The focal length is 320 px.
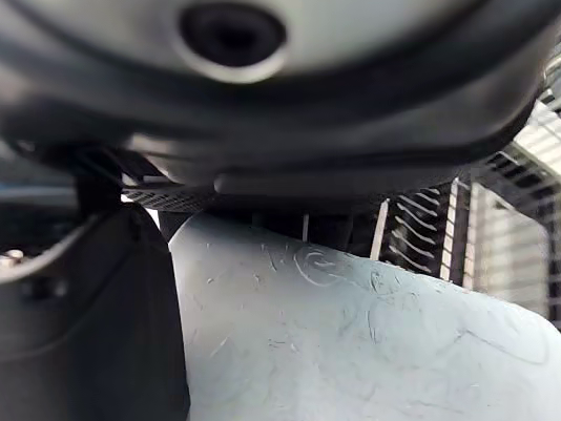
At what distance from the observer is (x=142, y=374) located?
6.1 cm

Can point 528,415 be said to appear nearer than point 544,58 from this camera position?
No

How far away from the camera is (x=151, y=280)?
0.06m

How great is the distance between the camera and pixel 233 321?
87 mm

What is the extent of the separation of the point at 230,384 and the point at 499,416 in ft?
0.23

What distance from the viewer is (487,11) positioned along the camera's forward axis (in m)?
0.05

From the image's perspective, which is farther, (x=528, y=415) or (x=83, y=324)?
(x=528, y=415)

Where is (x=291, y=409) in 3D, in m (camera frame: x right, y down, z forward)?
(0.003, 0.053, 0.081)

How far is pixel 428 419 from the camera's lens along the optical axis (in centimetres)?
8.1

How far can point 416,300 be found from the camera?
0.305 feet

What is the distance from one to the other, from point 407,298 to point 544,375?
4.0cm

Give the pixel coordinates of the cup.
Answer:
(374, 363)

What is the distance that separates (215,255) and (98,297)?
0.159 ft

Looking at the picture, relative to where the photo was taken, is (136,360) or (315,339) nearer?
(136,360)

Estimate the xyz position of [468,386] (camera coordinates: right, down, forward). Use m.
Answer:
(0.049, 0.047, 0.082)

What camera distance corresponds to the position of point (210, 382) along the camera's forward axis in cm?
8.0

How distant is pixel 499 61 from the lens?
0.05 meters
